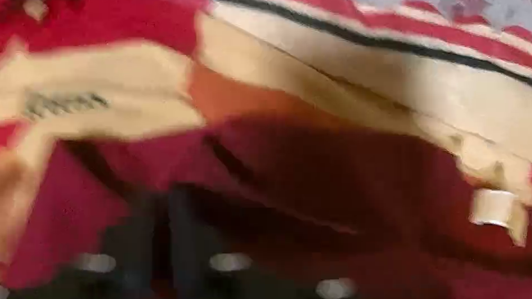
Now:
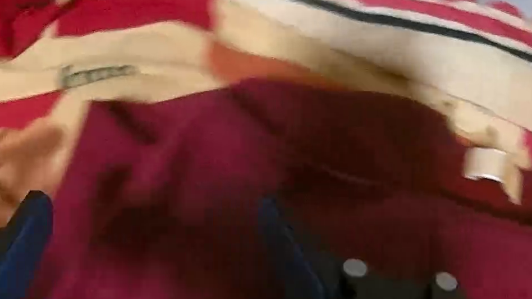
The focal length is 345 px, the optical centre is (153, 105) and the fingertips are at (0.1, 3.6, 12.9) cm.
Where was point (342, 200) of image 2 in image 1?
[335, 255]
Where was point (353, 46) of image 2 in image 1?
[352, 73]
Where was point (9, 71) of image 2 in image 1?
out of view
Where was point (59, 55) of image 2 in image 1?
[28, 76]
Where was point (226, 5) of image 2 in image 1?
[212, 24]
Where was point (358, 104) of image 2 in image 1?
[360, 145]
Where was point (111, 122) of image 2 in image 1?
[75, 163]
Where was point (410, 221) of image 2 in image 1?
[413, 275]
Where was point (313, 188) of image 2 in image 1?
[304, 242]
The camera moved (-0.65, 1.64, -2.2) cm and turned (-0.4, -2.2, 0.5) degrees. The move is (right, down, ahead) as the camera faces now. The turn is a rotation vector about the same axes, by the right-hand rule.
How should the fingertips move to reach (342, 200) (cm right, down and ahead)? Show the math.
In image 1: (335, 255)
Lens distortion: too large to triangulate
Depth: about 12.4 cm
Right of the camera: about 7.9 cm
Down from the camera: about 4.0 cm
Offset = (right, down, depth) - fingertips = (7.9, 4.0, 12.4) - (0.1, 3.6, 12.9) = (7.8, 0.4, -0.5) cm
Between the fingers? no
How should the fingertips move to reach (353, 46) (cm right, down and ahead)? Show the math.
In image 1: (352, 73)
Lens distortion: too large to triangulate
Depth: about 17.6 cm
Right of the camera: about 11.8 cm
Down from the camera: about -3.5 cm
Offset = (right, down, depth) - fingertips = (11.8, -3.5, 17.6) - (0.1, 3.6, 12.9) = (11.7, -7.1, 4.7) cm
Between the fingers? no
